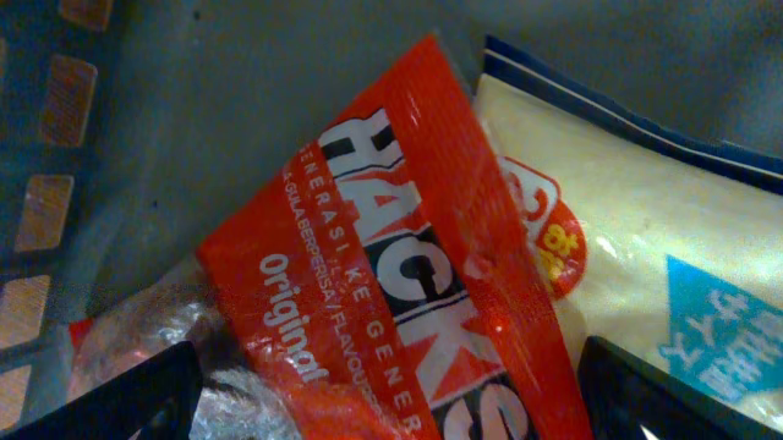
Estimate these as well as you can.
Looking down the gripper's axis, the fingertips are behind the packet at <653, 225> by 8 millimetres.
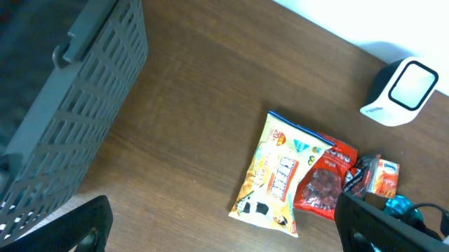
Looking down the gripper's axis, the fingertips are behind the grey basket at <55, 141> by 134 millimetres.
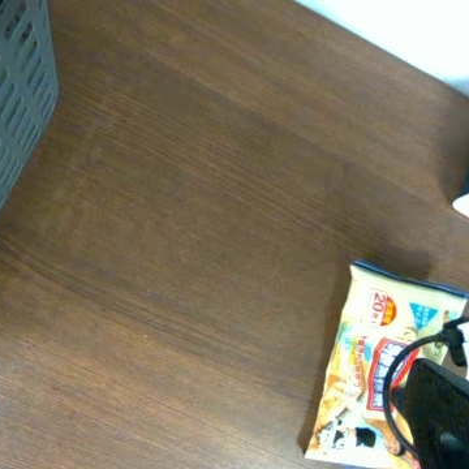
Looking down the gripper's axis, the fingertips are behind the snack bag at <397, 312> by 301 millimetres.
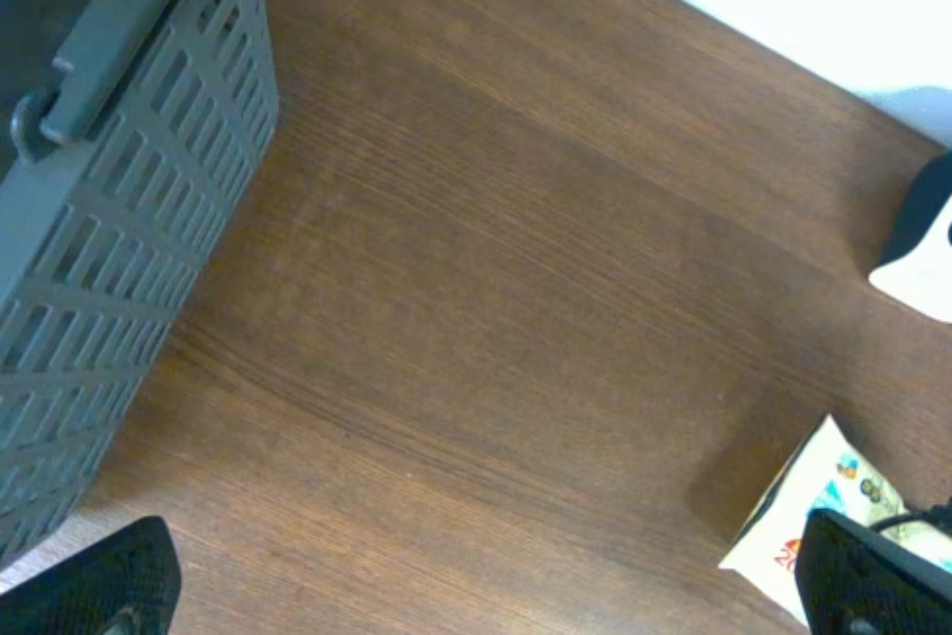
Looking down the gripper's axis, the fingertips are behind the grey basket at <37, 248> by 127 millimetres.
